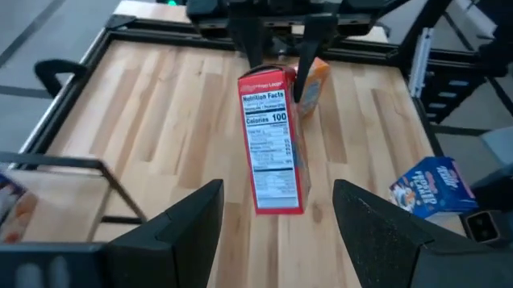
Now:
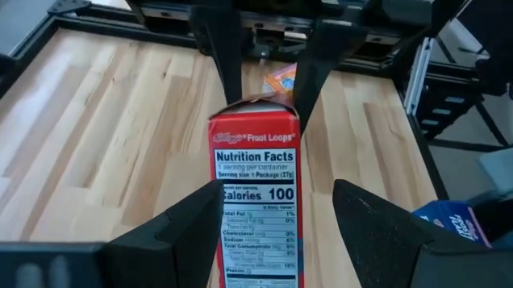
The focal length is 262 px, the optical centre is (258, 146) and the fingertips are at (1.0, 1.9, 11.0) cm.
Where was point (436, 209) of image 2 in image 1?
[428, 164]
